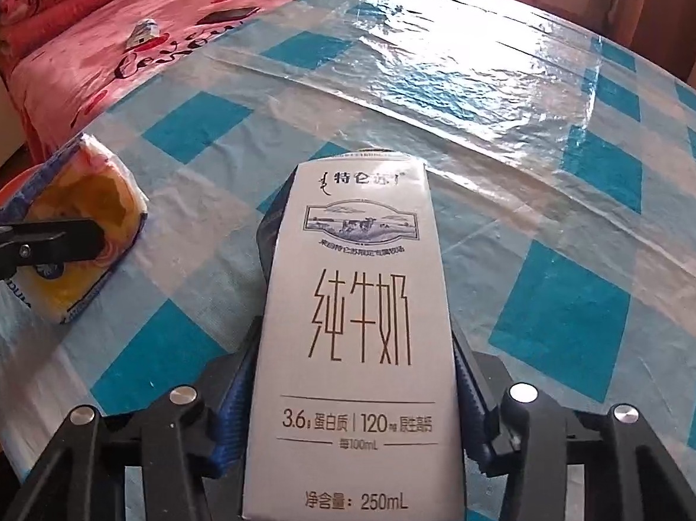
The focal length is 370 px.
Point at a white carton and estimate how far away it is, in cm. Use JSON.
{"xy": [354, 439], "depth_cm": 7.6}
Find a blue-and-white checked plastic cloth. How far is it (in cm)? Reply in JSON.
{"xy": [620, 234], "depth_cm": 15.2}
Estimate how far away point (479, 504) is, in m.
0.090
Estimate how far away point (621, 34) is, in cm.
126.3
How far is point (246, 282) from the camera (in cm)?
14.1
